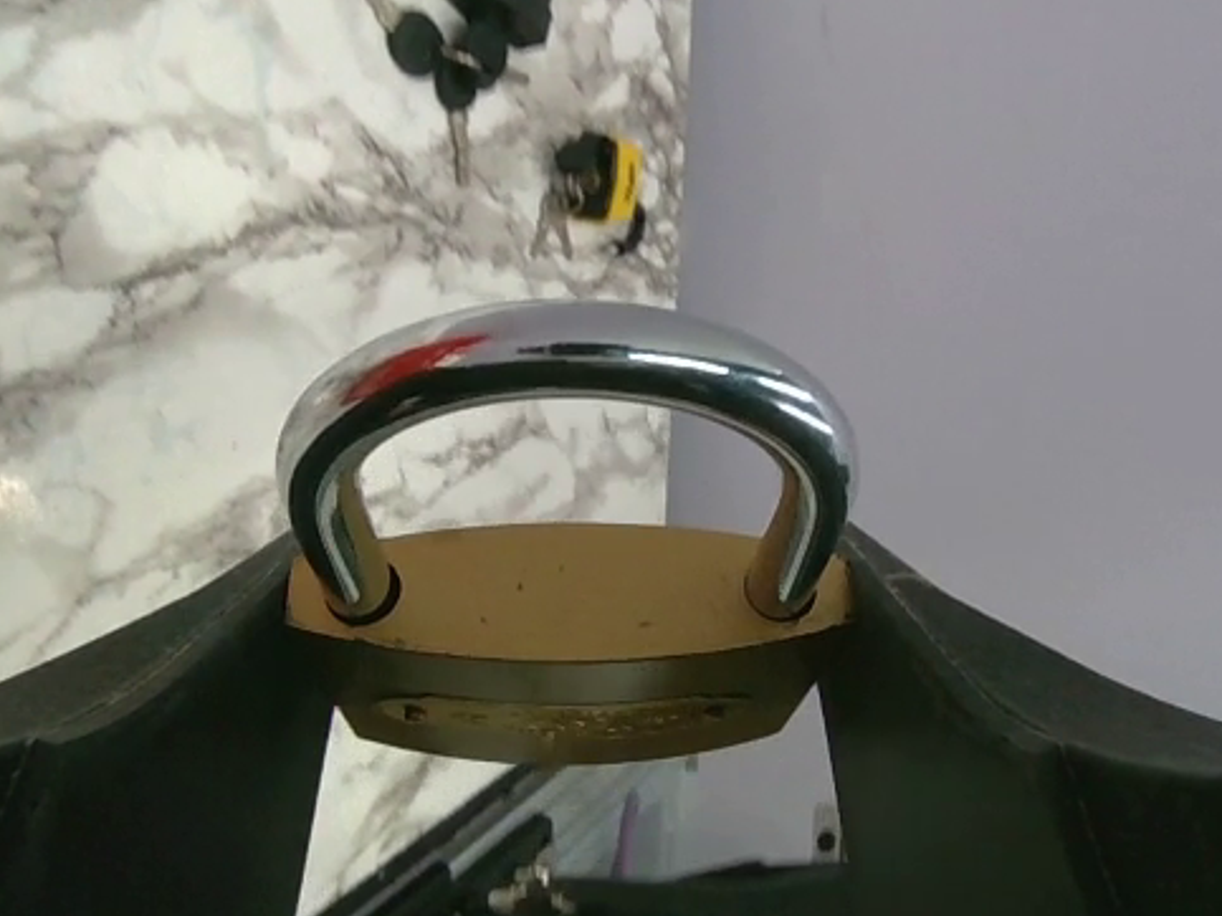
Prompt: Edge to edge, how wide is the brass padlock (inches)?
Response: ~2.2 in

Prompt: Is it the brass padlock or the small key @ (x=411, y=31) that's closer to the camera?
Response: the brass padlock

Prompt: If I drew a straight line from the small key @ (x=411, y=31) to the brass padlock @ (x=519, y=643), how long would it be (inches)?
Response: ~14.9 in

